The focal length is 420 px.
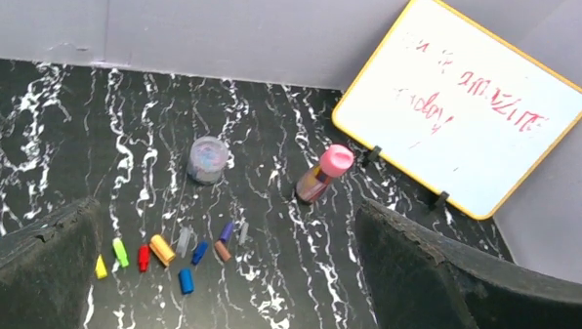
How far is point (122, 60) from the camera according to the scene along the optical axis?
71.4cm

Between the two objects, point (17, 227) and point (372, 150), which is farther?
point (372, 150)

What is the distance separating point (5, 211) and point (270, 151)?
16.90 inches

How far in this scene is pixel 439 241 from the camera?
0.348 ft

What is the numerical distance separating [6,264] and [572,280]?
91.3cm

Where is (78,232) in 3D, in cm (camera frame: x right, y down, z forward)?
(-6.3, 2.1, 11.9)

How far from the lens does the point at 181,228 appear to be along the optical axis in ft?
2.02

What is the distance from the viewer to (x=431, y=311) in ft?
0.32

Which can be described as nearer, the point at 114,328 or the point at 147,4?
the point at 114,328

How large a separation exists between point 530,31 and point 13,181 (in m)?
0.96

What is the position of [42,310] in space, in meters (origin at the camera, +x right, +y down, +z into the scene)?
(-0.060, 0.036, 0.096)

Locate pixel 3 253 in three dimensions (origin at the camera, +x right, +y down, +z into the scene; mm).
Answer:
(-63, 19, 84)

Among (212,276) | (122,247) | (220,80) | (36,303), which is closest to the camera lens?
(36,303)

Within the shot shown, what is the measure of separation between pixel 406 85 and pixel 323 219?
290 mm

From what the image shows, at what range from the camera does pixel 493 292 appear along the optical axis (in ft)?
0.25

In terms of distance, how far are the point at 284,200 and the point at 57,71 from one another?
1.457 feet

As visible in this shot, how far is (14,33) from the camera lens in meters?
0.61

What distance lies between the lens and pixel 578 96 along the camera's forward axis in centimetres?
77.0

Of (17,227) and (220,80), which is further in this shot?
(220,80)

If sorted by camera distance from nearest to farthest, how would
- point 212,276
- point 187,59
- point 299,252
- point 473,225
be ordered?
point 212,276
point 299,252
point 187,59
point 473,225

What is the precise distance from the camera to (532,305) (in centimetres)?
6.7

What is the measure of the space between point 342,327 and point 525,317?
2.012ft

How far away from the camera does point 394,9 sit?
0.77 meters
